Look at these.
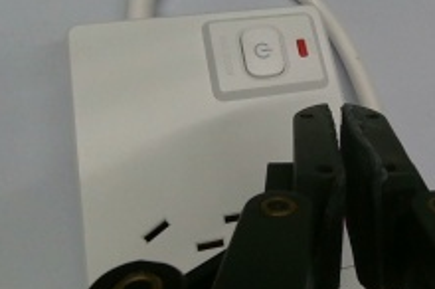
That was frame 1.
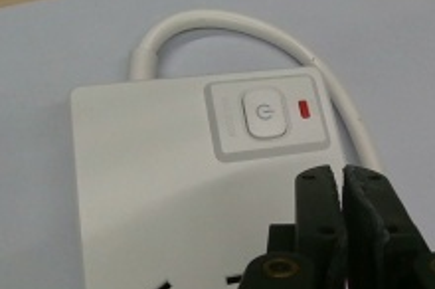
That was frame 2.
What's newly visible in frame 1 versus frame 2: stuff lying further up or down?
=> Down.
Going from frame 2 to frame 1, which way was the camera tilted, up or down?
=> Down.
